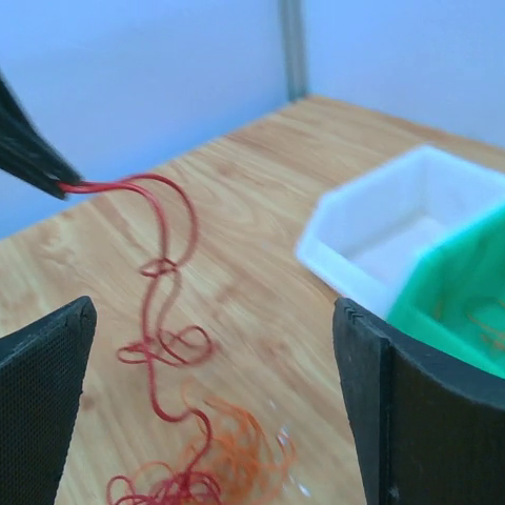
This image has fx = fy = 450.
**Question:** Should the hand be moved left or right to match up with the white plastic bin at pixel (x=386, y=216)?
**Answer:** The white plastic bin at pixel (x=386, y=216)? right.

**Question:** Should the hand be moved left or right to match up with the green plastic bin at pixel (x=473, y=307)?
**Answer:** The green plastic bin at pixel (x=473, y=307)? right.

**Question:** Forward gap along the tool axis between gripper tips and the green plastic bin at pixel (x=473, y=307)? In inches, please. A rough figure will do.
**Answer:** Still 5 in.

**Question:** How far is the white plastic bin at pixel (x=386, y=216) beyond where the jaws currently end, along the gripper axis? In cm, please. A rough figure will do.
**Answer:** I'd say 26 cm.

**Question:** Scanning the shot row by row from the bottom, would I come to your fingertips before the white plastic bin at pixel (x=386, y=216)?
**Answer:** Yes.

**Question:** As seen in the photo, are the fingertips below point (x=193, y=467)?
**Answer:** No.

